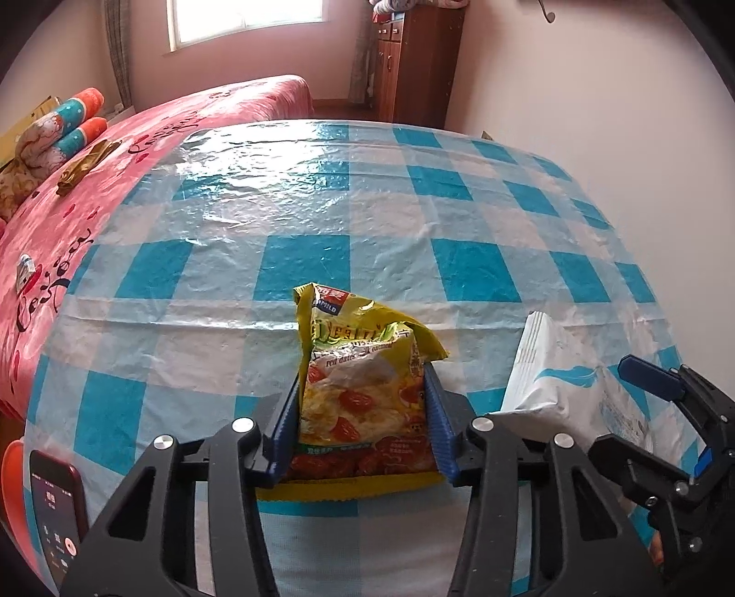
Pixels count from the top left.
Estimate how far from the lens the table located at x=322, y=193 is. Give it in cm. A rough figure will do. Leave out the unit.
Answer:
22
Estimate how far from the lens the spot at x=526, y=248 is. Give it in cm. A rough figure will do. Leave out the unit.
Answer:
20
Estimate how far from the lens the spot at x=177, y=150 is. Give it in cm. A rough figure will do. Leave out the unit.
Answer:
26
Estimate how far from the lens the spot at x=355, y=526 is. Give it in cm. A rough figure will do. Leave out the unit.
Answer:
9
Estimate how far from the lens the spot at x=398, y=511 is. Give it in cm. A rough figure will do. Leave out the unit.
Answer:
10
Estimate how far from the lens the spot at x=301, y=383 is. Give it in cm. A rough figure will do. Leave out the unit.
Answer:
10
